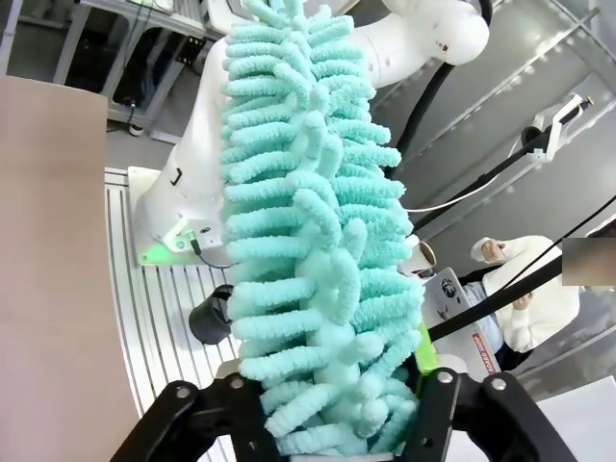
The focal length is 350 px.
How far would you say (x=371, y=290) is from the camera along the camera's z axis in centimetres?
11.5

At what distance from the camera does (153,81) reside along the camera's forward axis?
159.2 cm

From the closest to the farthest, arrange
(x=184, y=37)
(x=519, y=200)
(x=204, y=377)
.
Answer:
(x=204, y=377)
(x=184, y=37)
(x=519, y=200)

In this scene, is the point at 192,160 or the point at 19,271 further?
the point at 192,160

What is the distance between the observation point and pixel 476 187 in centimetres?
111.9

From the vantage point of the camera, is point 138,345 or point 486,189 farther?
point 486,189

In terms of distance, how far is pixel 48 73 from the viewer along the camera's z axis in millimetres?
1450

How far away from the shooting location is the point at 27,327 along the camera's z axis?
0.30 m

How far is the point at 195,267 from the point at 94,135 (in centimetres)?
33.2

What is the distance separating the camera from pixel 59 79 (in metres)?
1.32

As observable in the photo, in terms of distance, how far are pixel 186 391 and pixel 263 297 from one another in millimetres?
40

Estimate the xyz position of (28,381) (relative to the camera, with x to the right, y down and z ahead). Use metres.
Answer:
(-0.312, 0.162, 0.272)

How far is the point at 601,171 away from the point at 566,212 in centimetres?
39.1

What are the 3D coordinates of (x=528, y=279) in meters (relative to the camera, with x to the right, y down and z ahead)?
(0.238, 0.047, 0.321)

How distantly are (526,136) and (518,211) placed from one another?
1.30 m

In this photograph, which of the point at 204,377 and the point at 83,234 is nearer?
the point at 83,234

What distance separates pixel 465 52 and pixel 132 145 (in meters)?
1.72

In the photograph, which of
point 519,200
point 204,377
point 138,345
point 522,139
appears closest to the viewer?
point 138,345

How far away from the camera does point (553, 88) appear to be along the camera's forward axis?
1852 mm

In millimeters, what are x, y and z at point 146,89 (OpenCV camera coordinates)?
(-884, -801, 1654)

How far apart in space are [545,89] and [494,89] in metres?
0.40

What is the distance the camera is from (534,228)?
6.733 ft

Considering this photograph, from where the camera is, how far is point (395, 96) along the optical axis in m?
2.67
